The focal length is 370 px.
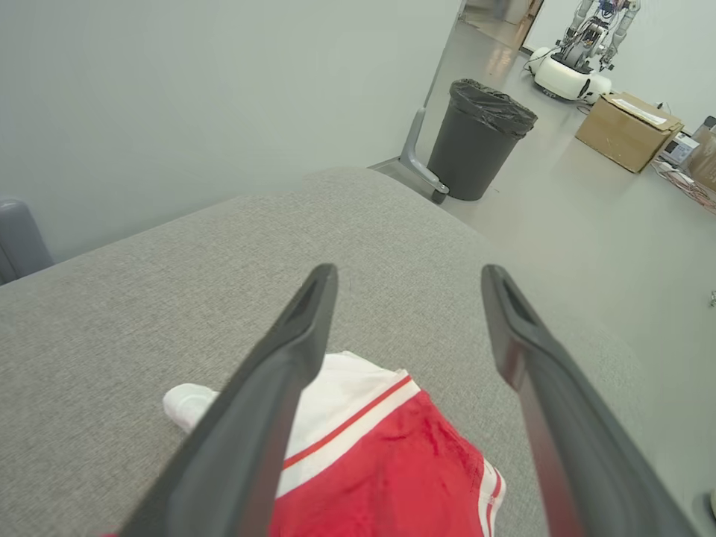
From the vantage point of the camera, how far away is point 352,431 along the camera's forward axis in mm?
208

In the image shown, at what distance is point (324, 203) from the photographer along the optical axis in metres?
0.443

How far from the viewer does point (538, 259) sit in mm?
1189

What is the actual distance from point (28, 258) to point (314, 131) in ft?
1.804

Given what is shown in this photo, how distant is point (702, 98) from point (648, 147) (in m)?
1.068

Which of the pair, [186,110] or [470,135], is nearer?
[186,110]

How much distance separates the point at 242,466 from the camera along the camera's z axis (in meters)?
0.060

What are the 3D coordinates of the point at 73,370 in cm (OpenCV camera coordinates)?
(-17.7, 6.4, 24.2)

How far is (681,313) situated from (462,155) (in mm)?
981

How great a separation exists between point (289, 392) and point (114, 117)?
0.590 metres

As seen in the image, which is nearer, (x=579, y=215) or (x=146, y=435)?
(x=146, y=435)

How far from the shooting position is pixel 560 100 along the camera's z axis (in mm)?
2621

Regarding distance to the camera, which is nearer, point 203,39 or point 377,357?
point 377,357

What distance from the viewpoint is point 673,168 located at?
2194 mm

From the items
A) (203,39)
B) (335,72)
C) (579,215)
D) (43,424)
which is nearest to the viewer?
(43,424)

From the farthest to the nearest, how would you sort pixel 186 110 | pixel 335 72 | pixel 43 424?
pixel 335 72 > pixel 186 110 > pixel 43 424

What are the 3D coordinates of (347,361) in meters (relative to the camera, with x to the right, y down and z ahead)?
(-0.006, 0.060, 0.240)

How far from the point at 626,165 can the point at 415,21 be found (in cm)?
193.2

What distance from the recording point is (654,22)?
232.0 cm

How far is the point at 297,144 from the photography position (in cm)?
81.4

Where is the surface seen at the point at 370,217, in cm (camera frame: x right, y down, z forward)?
(1.5, -6.3, 44.1)

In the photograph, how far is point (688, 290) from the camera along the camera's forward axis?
129.0 centimetres

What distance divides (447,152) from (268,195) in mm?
874
